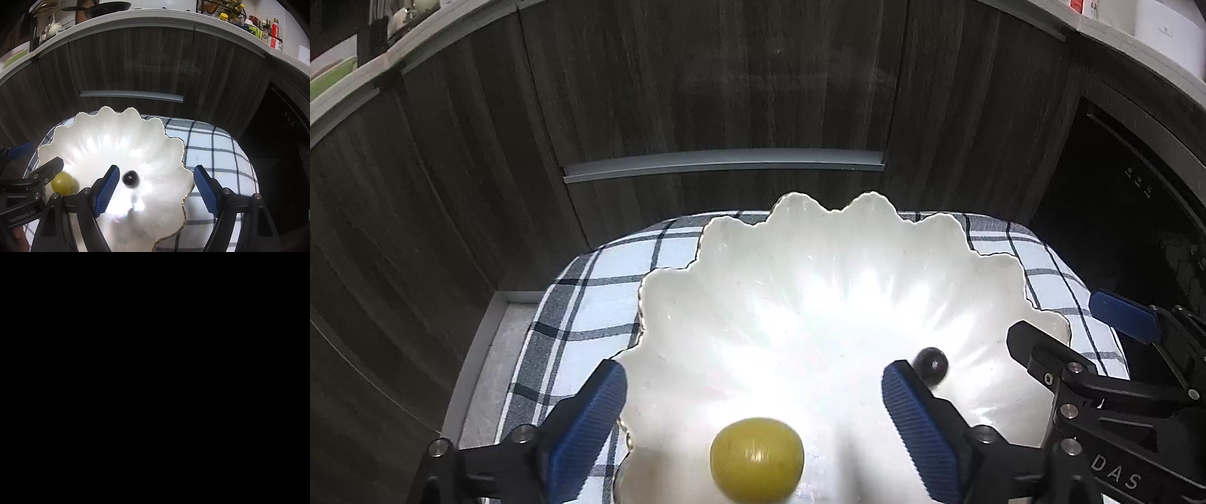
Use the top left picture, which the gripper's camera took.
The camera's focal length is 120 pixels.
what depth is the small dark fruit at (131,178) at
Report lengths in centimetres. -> 18.6 centimetres
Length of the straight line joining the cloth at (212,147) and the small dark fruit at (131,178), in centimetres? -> 19.6 centimetres
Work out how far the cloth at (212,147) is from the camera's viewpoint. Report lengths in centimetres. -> 26.1 centimetres
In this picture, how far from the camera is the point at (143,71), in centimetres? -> 46.5 centimetres
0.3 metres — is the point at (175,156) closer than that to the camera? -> yes
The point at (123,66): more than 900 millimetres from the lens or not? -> no
